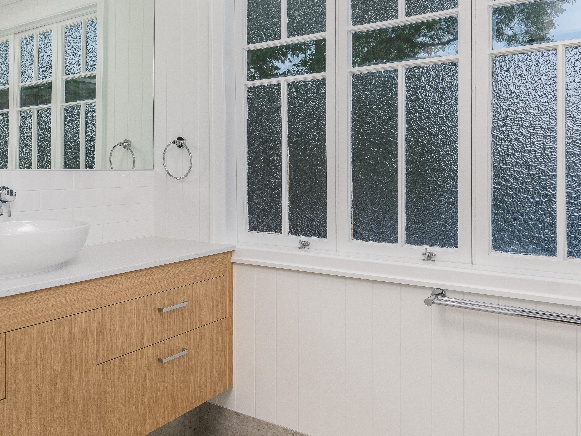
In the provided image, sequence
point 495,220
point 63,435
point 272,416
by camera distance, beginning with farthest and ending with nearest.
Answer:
point 272,416 → point 495,220 → point 63,435

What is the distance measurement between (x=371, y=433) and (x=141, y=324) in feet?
3.24

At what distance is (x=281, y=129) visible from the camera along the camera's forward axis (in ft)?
7.59

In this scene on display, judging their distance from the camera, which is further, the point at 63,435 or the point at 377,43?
the point at 377,43

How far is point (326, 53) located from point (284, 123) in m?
0.35

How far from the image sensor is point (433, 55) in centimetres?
197

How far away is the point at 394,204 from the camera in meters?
2.09

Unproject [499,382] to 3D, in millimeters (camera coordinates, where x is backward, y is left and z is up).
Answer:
(-1877, -685, -543)

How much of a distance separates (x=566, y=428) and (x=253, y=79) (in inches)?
69.4

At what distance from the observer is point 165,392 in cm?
203

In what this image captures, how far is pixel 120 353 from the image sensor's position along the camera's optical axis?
5.92 ft

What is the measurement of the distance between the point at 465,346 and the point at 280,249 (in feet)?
2.67

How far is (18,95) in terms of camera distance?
1.93 m

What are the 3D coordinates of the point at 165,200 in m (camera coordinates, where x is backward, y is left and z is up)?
(-2.57, 0.65, 0.09)

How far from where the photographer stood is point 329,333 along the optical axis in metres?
2.18

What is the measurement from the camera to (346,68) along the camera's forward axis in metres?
2.13

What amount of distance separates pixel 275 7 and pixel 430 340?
5.10 feet

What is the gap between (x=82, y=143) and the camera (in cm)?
222

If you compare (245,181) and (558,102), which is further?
(245,181)

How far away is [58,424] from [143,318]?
0.45 metres

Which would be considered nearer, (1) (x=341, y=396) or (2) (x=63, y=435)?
(2) (x=63, y=435)

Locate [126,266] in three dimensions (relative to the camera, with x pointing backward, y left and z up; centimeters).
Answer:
(-180, 59, -17)

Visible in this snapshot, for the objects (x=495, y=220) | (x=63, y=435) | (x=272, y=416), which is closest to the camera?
(x=63, y=435)
